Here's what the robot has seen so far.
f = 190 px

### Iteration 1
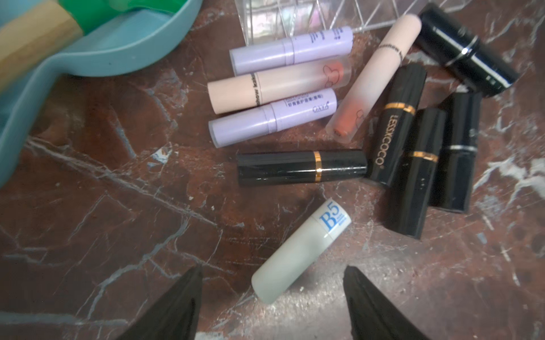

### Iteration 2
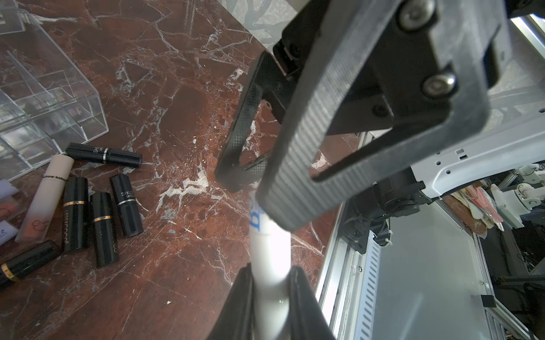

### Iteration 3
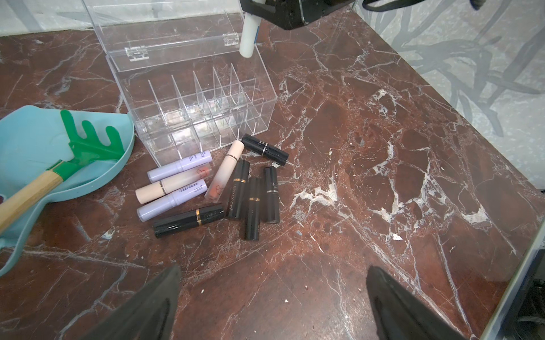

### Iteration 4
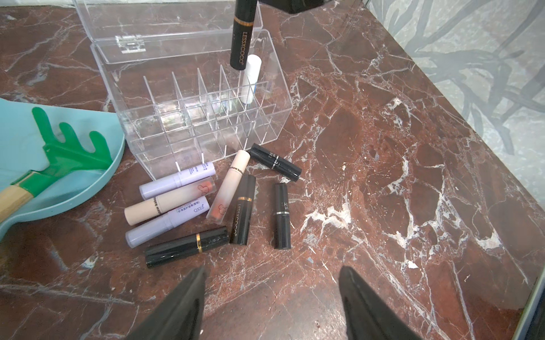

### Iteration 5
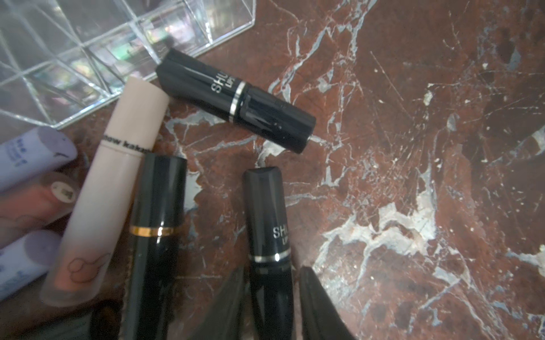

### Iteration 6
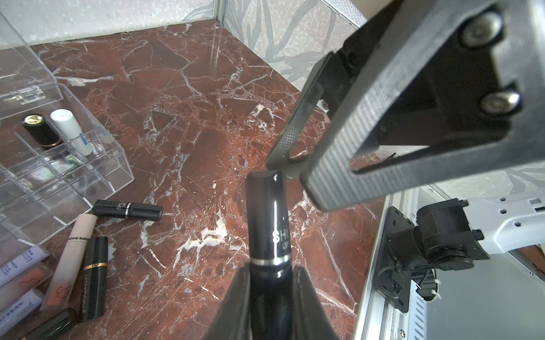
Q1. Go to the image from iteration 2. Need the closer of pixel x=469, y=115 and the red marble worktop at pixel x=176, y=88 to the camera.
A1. pixel x=469, y=115

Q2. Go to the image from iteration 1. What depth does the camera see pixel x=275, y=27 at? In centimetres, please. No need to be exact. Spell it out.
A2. fourteen centimetres

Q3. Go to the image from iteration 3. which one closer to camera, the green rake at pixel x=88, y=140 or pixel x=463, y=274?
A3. the green rake at pixel x=88, y=140

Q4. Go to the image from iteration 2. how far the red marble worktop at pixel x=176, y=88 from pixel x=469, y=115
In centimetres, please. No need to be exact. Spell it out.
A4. forty-one centimetres

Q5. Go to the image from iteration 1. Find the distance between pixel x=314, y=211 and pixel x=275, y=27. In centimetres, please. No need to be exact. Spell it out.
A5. thirteen centimetres

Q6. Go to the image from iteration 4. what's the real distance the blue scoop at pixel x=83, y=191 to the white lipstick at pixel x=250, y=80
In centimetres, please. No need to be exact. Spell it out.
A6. twenty-two centimetres

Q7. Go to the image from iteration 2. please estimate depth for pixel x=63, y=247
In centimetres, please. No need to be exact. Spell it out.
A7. twenty centimetres

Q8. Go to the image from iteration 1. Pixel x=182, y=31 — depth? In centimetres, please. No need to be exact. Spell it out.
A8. twelve centimetres

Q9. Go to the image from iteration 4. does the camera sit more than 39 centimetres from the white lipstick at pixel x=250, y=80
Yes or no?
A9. no

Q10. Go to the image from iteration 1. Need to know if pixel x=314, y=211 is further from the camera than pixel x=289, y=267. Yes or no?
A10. yes

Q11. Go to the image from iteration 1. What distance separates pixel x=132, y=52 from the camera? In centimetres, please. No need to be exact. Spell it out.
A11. eleven centimetres

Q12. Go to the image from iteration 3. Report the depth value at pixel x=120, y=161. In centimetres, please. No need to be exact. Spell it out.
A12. twenty-four centimetres

